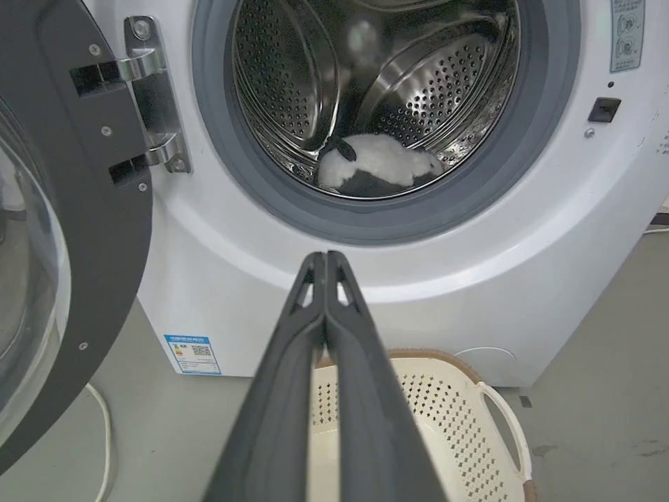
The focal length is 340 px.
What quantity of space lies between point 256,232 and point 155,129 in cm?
15.1

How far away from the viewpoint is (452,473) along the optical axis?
1.589 feet

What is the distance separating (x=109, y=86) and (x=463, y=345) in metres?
0.517

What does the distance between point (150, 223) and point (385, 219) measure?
261mm

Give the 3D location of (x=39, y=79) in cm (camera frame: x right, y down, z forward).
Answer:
(-20.4, -11.9, 23.4)

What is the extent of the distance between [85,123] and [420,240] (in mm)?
346

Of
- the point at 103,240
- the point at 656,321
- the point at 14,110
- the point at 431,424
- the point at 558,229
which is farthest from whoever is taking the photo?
the point at 656,321

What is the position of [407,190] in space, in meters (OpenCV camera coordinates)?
(0.099, -0.081, 0.466)

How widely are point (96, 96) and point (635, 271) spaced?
113.5cm

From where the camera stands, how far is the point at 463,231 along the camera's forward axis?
0.407 metres

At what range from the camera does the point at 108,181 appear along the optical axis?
0.970 ft

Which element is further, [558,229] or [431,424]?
[431,424]

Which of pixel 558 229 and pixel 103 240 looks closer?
pixel 103 240

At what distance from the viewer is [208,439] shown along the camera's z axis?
0.532 m

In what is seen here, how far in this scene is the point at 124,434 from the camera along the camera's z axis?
1.761ft

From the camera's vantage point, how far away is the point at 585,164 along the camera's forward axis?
349 mm

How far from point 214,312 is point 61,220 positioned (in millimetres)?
252

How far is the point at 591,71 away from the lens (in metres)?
0.301

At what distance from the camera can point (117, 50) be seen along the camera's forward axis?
0.305 metres

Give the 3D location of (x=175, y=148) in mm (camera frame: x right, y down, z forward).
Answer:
(-164, -106, 360)

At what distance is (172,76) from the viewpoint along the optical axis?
327 millimetres

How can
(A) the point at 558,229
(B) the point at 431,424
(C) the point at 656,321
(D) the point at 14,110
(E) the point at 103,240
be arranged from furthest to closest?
(C) the point at 656,321
(B) the point at 431,424
(A) the point at 558,229
(E) the point at 103,240
(D) the point at 14,110

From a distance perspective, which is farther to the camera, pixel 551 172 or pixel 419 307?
pixel 419 307
